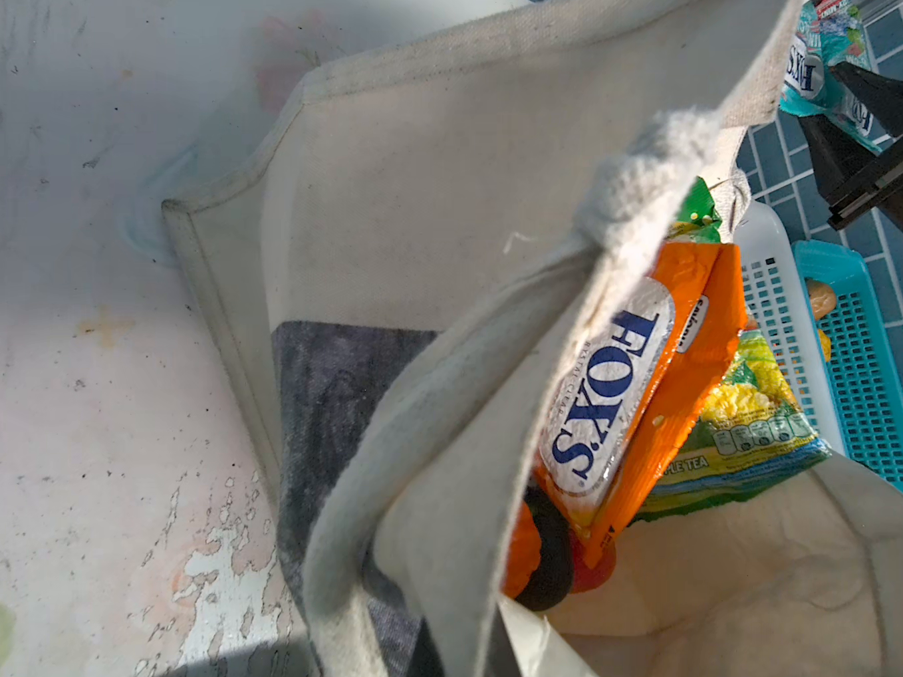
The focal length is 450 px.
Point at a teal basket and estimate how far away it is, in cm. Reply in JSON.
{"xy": [876, 429], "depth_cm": 64.8}
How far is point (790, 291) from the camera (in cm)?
48.5
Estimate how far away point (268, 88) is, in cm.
31.9
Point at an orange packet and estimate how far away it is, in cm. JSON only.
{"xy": [624, 410], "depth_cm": 18.0}
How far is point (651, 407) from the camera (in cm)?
17.8
